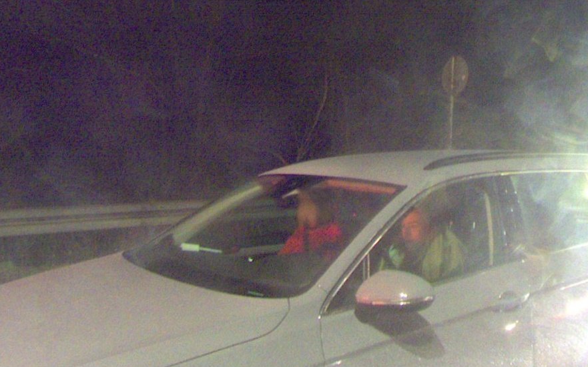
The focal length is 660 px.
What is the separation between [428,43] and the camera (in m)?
23.3

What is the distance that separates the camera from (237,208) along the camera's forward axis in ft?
11.4

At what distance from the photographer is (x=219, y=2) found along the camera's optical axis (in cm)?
1682

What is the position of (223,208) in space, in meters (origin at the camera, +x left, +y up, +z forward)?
(0.36, -0.13, 3.57)

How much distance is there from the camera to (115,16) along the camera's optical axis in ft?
54.6

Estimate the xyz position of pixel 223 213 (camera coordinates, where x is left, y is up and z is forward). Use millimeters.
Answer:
(367, -149, 3599)

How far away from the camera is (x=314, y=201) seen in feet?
11.3

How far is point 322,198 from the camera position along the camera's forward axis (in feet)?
11.4

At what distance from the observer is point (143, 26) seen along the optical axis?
715 inches

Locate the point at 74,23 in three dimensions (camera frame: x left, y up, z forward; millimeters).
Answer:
(5770, 4088, 17917)

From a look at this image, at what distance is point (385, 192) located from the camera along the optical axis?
294 cm

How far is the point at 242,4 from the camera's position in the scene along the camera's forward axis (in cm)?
1846
